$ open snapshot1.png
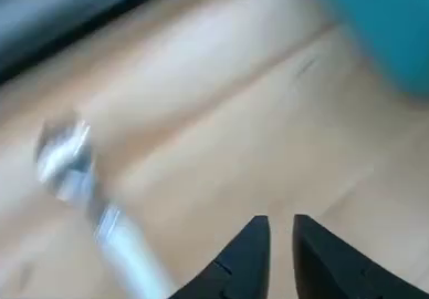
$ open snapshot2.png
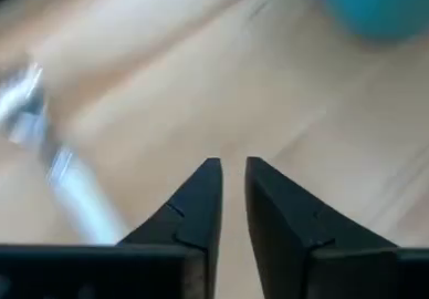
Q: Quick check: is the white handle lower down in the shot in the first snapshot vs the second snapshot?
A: Yes.
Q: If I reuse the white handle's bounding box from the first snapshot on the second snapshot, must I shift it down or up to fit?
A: Up.
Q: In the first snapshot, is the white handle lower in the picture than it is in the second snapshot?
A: Yes.
